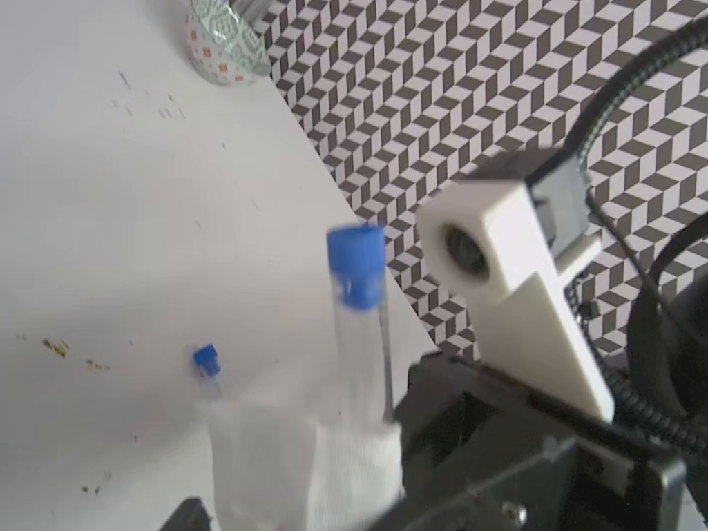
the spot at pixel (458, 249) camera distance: 15 centimeters
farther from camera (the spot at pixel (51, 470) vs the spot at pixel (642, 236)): the spot at pixel (642, 236)
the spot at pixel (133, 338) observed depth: 31 centimeters
